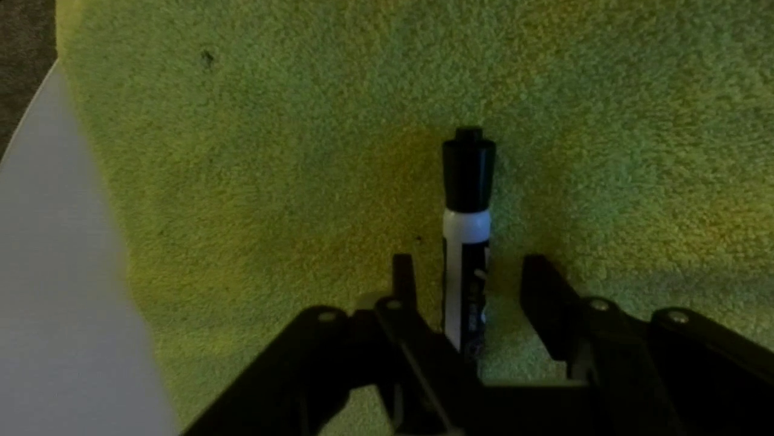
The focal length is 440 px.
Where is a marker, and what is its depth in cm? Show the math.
Pixel: (468, 150)
Edge pixels: (443, 250), (489, 250)
Size in the image = 489 - 443 = 46 px
Real size ≈ 1.6 cm
Distance = focal length × real size / size in the image = 440 × 1.6 / 46 = 15.3 cm
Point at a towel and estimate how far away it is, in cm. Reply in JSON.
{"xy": [273, 109], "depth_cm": 17.8}
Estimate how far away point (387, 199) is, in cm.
17.7
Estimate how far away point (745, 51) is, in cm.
12.8
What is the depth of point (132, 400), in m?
0.284
